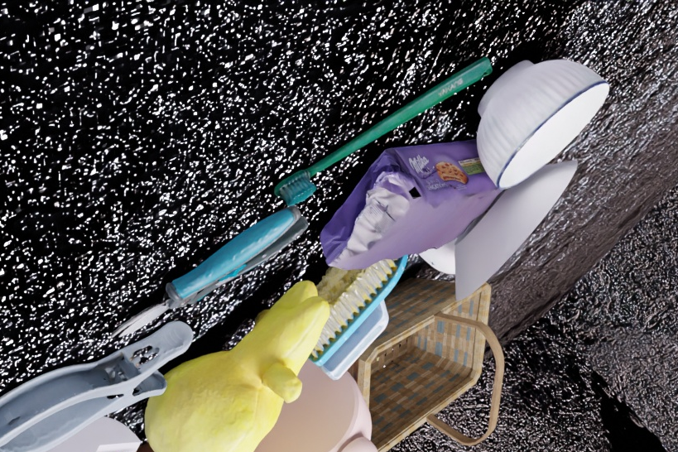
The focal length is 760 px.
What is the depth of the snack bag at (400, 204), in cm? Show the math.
Edge pixels: (320, 239), (500, 192)
Physical size across the view ≈ 15.7 cm
Apparent size = sqrt((500 - 320)^2 + (239 - 192)^2) = 186 px
Distance = focal length * physical size / apparent size = 760 * 15.7 / 186 = 64.2 cm
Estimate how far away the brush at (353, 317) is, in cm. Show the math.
Edge pixels: (371, 264), (335, 379)
Physical size across the view ≈ 11.1 cm
Apparent size = sqrt((371 - 335)^2 + (379 - 264)^2) = 121 px
Distance = focal length * physical size / apparent size = 760 * 11.1 / 121 = 69.7 cm
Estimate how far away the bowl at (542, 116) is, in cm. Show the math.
Edge pixels: (488, 176), (594, 71)
Physical size across the view ≈ 12.3 cm
Apparent size = sqrt((594 - 488)^2 + (176 - 71)^2) = 149 px
Distance = focal length * physical size / apparent size = 760 * 12.3 / 149 = 62.7 cm
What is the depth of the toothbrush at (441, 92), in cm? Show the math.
Edge pixels: (281, 197), (492, 67)
Physical size across the view ≈ 17.1 cm
Apparent size = sqrt((492 - 281)^2 + (197 - 67)^2) = 248 px
Distance = focal length * physical size / apparent size = 760 * 17.1 / 248 = 52.4 cm
